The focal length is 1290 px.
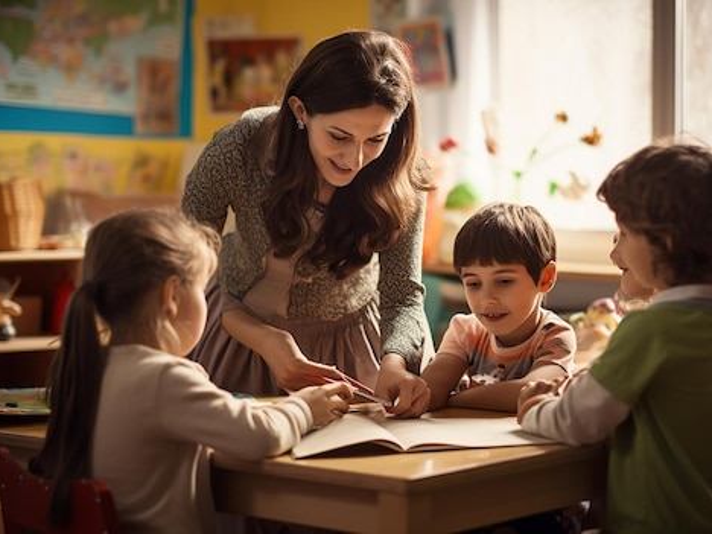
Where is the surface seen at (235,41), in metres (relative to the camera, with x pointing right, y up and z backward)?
(-0.45, 0.84, -4.86)

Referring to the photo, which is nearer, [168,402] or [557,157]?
[168,402]

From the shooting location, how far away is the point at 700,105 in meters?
3.73

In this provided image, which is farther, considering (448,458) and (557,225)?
(557,225)

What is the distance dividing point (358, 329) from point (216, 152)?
43 cm

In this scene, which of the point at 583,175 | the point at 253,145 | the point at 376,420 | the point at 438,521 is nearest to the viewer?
the point at 438,521

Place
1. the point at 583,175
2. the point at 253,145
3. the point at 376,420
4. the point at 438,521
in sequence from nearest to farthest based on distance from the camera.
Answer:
the point at 438,521
the point at 376,420
the point at 253,145
the point at 583,175

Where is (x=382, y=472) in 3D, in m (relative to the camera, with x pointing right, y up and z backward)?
(0.03, -0.26, -1.64)

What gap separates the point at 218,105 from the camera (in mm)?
4925

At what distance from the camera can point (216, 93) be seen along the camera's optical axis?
491 cm

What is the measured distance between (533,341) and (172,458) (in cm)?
74

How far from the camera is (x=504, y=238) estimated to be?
7.20ft

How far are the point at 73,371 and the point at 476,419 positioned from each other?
25.6 inches

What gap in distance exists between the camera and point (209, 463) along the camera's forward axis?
182 centimetres

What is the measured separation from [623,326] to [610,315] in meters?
1.56

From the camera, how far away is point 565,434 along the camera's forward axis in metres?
1.81

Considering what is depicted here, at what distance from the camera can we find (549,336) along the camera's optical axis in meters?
2.23

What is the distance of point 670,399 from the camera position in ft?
5.80

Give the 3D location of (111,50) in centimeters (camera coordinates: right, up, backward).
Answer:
(-88, 78, -471)

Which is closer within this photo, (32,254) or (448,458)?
(448,458)

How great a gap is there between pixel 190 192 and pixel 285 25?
8.64 feet

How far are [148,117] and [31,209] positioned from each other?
773 mm

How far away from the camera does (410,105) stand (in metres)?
2.40
